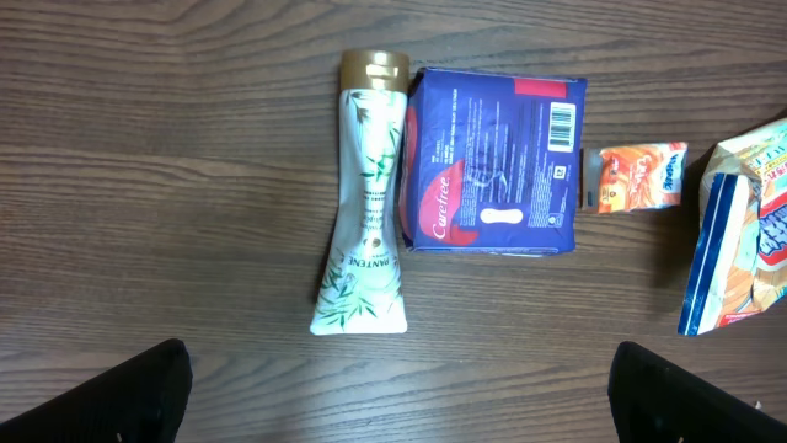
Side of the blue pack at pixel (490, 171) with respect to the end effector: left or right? Right
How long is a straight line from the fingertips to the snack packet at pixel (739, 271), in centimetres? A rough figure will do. Roughly 32 cm
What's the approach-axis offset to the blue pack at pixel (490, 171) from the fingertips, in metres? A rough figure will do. Roughly 0.19 m
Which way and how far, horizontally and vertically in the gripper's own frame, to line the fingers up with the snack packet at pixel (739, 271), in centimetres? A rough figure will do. Right by 26 cm / down by 9 cm
